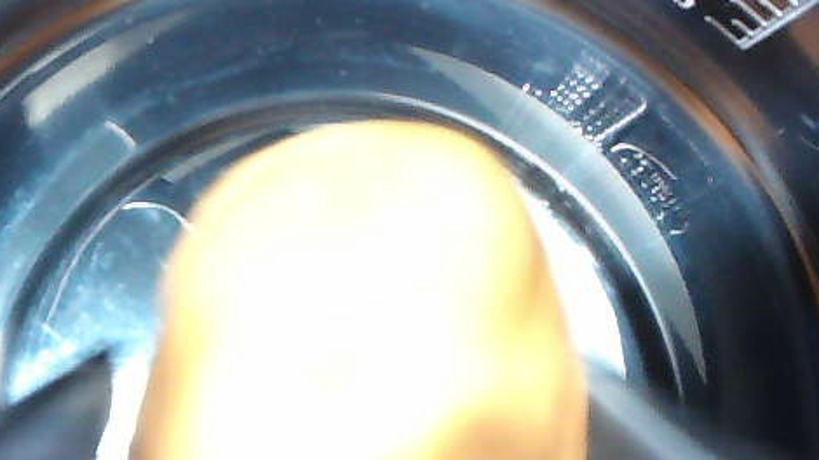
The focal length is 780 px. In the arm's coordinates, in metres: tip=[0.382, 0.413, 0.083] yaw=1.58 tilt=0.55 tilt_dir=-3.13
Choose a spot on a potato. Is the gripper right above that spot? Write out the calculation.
Potato: pixel (354, 392)
Going straight down, the gripper lands at: (340, 358)
Offset right in the picture: about 0.001 m
Offset up in the picture: about -0.003 m
Picture right, in the arm's axes = (cos(yaw), sin(yaw)) = (cos(1.58), sin(1.58)) = (-0.009, 1.000)
Picture up, in the arm's axes = (-sin(yaw), cos(yaw)) = (-1.000, -0.009)
Move = offset right * picture right + offset up * picture up = 0.001 * (-0.009, 1.000) + (-0.003) * (-1.000, -0.009) = (0.003, 0.001) m
Target = tip + move = (0.382, 0.413) + (0.003, 0.001) = (0.385, 0.414) m
Distance to move = sqrt(0.003^2 + 0.001^2) = 0.003 m
Lined up (within 0.02 m)? 0.003 < 0.02, so yes
